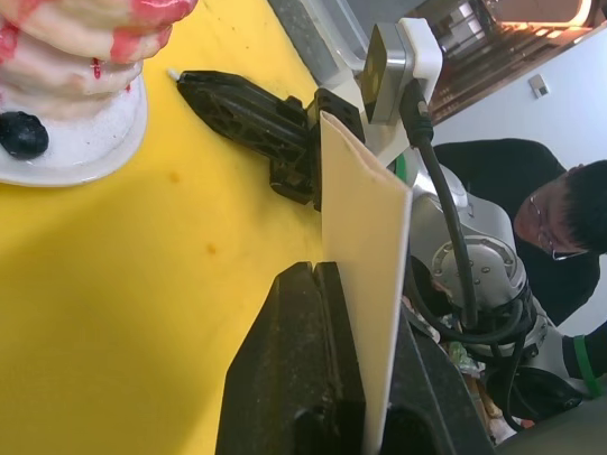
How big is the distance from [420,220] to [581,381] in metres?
0.16

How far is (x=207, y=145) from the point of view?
0.22 metres

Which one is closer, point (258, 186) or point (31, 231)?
point (31, 231)

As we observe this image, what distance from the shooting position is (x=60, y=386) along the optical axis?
11.2cm

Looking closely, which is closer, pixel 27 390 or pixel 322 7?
pixel 27 390

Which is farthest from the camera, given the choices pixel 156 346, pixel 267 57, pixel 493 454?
pixel 267 57

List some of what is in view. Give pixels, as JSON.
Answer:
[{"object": "person", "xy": [541, 224]}]

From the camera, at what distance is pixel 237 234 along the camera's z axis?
212mm

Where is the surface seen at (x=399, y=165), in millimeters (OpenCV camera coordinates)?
(57, -36, 263)

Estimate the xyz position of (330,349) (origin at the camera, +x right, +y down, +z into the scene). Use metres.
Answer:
(0.004, 0.018, 0.064)

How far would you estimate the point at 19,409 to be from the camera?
102mm

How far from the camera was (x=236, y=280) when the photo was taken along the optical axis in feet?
0.64

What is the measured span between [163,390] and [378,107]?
0.16 meters

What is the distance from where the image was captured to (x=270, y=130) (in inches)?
9.42

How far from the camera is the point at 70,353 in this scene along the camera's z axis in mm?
118

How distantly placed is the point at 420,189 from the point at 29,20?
0.22 meters

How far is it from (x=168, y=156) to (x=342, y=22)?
0.38 metres

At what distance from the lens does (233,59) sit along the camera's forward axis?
0.29 meters
